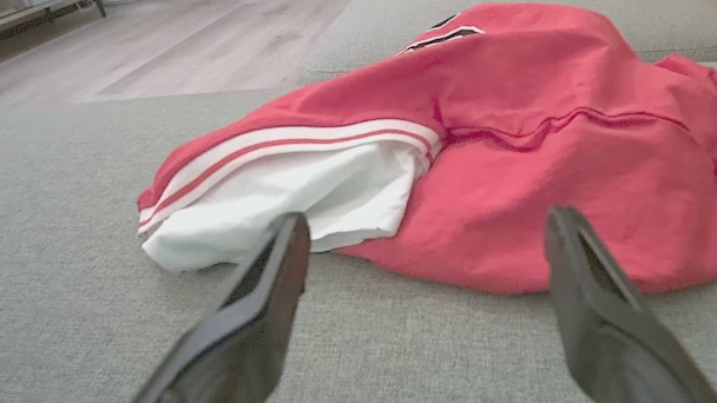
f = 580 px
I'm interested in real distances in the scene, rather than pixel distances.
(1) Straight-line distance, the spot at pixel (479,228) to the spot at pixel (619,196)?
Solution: 0.06 m.
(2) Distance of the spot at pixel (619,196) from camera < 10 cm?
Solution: No.
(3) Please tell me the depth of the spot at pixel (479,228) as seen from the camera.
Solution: 0.23 m.
